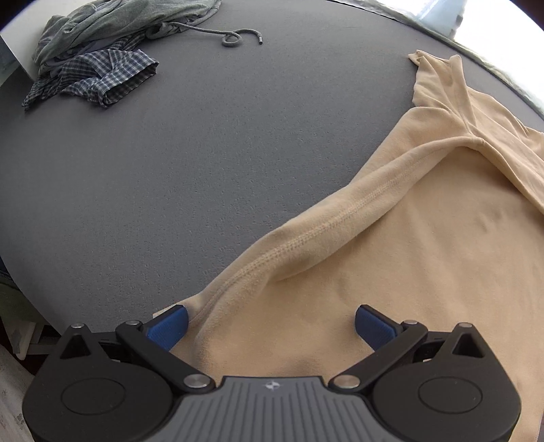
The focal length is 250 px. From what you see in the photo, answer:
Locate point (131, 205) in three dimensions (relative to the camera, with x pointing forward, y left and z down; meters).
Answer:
(0.188, 0.116, -0.035)

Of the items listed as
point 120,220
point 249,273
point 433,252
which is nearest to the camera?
point 249,273

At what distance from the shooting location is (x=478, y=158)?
0.18m

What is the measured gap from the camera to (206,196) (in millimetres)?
187

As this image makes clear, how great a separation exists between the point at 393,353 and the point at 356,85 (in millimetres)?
271

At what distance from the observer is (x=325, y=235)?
0.14m

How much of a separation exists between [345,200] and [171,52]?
1.139ft

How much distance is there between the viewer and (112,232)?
18.1 centimetres

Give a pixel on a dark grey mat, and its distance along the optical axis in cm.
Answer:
[203,153], 20.1 cm

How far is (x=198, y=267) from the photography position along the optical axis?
0.17 metres

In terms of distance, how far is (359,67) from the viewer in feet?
0.80

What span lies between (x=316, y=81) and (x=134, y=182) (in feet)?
0.70

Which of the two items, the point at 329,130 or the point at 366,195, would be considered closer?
the point at 366,195

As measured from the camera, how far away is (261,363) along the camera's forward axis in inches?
5.72

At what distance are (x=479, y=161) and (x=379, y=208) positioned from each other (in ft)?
0.51

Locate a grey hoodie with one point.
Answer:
(125, 16)

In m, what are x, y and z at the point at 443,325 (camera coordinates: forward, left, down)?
(0.146, -0.125, 0.057)

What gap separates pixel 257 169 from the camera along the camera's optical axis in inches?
7.62

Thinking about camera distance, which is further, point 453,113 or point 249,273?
point 453,113
